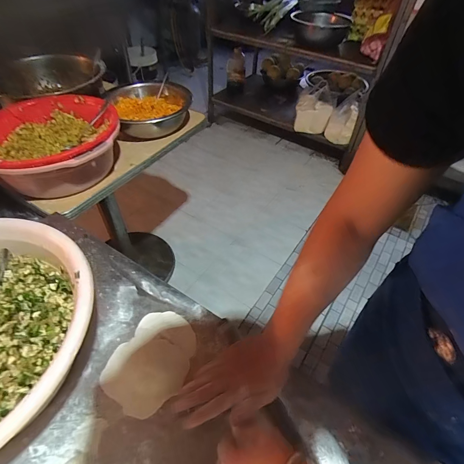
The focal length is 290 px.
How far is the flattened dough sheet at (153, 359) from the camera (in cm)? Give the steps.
Edges: (187, 321), (117, 403)
Real size ~ 16.3 cm
Size in the image = sqrt((187 - 117)**2 + (403 - 321)**2) = 108 px
Distance from the camera = focal length * real size / size in the image = 290 * 16.3 / 108 = 43.8 cm
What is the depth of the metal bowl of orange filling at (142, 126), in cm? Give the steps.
Edges: (104, 98), (192, 98)
Real size ~ 27.6 cm
Size in the image = 192 - 104 = 88 px
Distance from the camera = focal length * real size / size in the image = 290 * 27.6 / 88 = 91.0 cm
